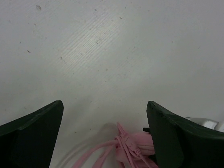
Operator: The headphones at column 135, row 150 is how far from the camera? A rough figure will do.
Robot: Its depth is about 22 centimeters.
Operator: Pick the farther one: the spot at column 106, row 74 or the spot at column 40, row 106.
Robot: The spot at column 106, row 74 is farther.
Operator: How far is the spot at column 169, row 71 from me, looking through this camera? A rough figure will do.
Robot: About 35 centimeters.
Operator: Of the spot at column 20, row 167 and the spot at column 150, row 26, which sits deeper in the scene?
Robot: I'd go with the spot at column 150, row 26.
